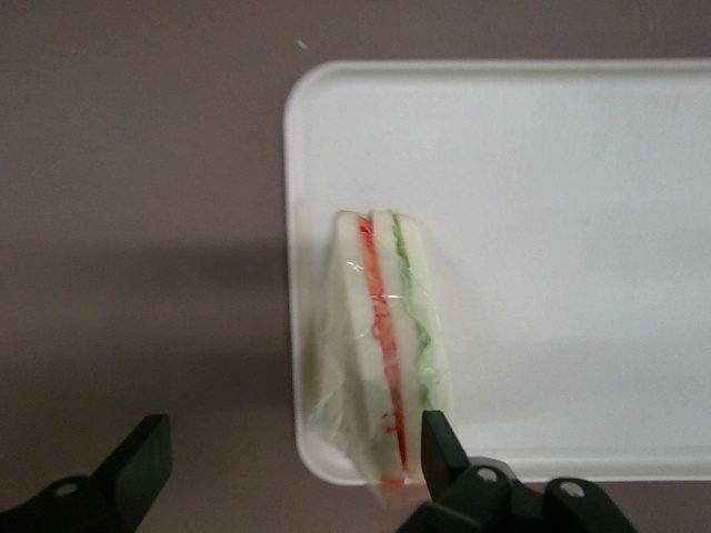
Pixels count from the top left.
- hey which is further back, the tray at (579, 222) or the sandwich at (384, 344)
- The tray.
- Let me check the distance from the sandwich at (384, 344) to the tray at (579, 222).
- Around 0.152 meters.
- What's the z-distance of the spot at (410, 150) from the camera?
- Around 0.259 meters.
